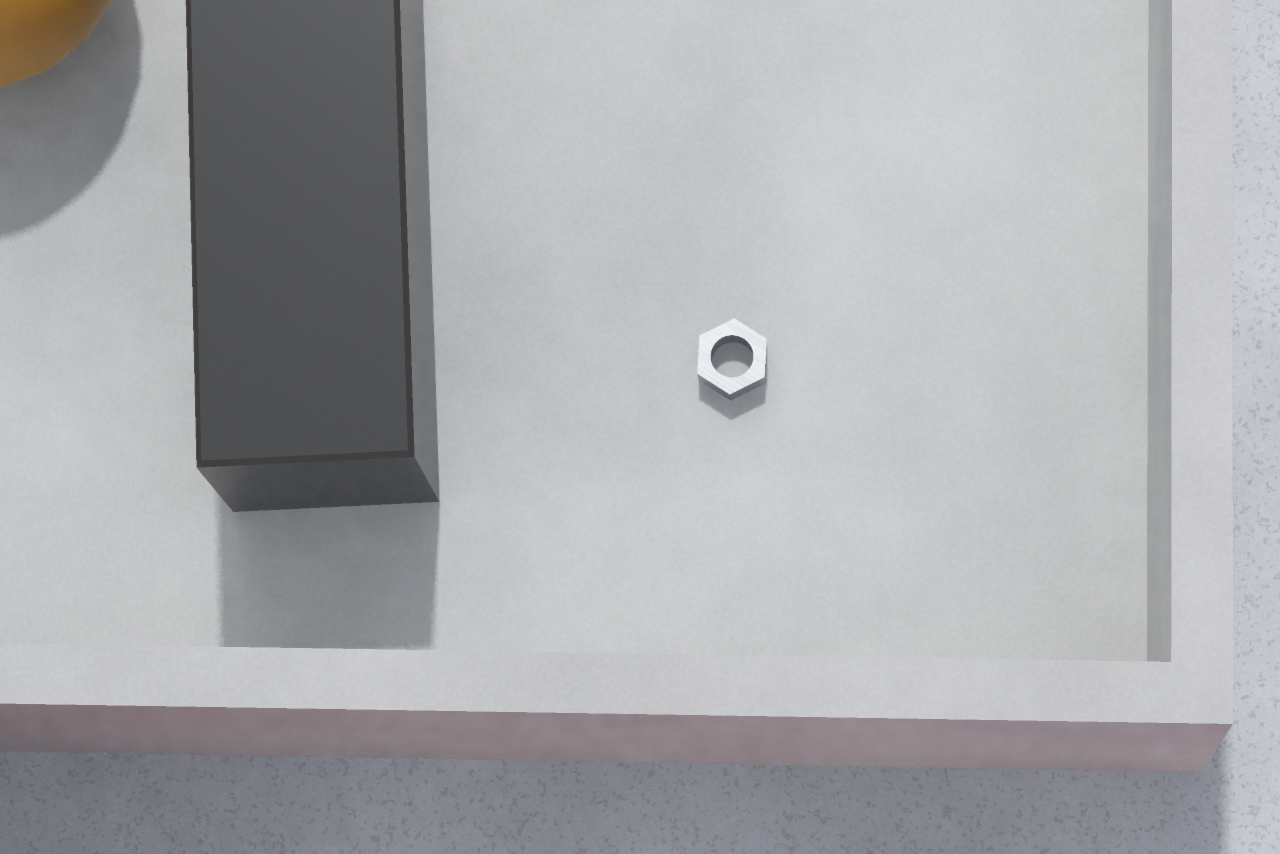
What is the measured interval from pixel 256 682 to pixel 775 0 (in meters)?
0.183

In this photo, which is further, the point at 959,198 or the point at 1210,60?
the point at 959,198

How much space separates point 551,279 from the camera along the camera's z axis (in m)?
0.876

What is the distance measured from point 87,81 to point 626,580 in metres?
0.145

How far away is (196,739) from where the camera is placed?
0.841 meters

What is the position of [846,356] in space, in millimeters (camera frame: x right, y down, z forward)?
(40, -14, 871)

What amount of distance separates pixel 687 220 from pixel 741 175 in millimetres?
14

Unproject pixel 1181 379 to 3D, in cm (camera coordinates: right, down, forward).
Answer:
(9.5, -0.8, 79.4)

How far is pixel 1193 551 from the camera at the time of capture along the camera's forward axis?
78.8 centimetres

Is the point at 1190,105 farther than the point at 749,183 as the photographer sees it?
No

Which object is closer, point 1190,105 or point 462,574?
point 1190,105

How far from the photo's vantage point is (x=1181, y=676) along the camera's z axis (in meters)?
0.784

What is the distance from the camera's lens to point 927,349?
870 millimetres

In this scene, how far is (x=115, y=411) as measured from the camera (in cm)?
87.6

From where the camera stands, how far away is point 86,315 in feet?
2.886

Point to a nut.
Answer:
(727,336)

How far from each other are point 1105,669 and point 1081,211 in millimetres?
122

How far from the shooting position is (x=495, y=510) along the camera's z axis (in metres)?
0.869
